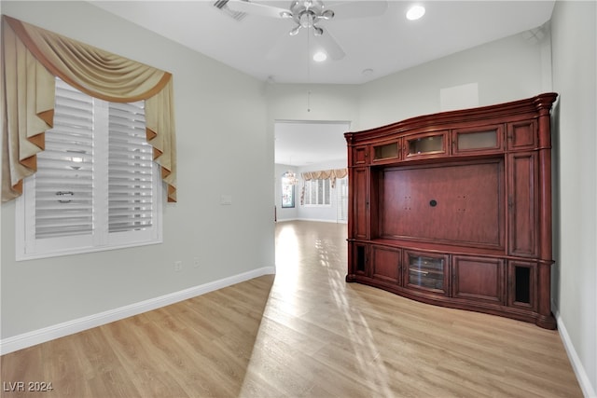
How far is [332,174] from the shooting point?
1174 centimetres

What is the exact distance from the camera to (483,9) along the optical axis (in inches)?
99.4

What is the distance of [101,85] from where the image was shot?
2.48m

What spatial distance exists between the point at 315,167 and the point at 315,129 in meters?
6.10

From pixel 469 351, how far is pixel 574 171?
160 cm

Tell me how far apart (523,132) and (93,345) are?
437 centimetres

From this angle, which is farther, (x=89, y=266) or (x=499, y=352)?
(x=89, y=266)

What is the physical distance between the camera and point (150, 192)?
2.87m

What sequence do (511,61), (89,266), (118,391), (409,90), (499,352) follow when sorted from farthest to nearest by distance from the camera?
(409,90)
(511,61)
(89,266)
(499,352)
(118,391)

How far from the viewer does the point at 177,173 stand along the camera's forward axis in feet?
10.1

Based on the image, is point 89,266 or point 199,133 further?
point 199,133

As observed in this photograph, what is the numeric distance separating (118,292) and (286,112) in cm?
319

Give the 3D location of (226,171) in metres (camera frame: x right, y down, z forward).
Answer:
(-1.00, -0.39, 3.61)

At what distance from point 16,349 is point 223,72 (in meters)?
3.51

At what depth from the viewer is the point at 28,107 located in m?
2.08

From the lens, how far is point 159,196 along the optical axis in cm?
294

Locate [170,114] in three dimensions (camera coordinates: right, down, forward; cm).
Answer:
(-147, -97, 298)

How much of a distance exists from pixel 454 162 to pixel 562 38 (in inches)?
54.0

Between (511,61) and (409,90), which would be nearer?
(511,61)

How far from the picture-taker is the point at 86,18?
2.44 m

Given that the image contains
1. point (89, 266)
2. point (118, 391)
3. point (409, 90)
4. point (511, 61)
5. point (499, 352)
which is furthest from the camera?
point (409, 90)

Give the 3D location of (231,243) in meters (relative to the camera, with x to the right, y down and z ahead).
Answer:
(-0.94, 0.63, 3.68)

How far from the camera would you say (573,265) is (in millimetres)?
2016
